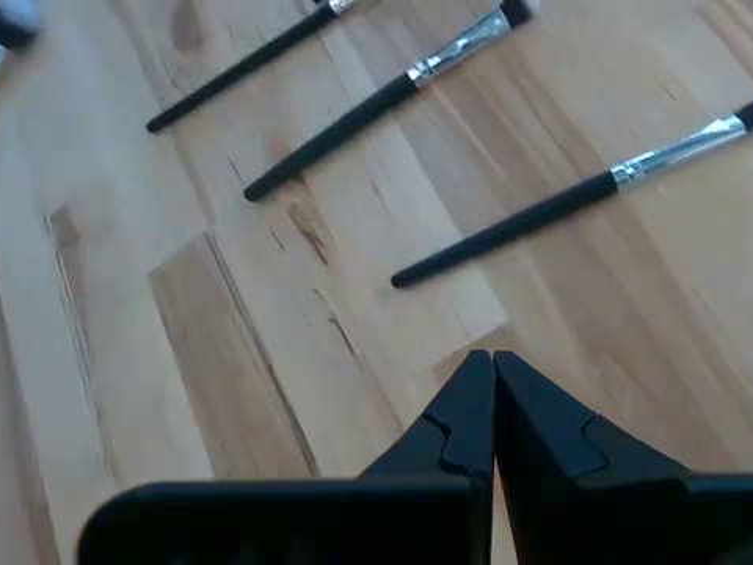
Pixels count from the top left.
**where's the handle near 600,187 from the tool tip, lateral vertical and depth**
37 mm right / 27 mm up / 69 mm forward

**where's the thin brush near 21,33 from the tool tip, lateral vertical and depth**
243 mm left / 86 mm up / 205 mm forward

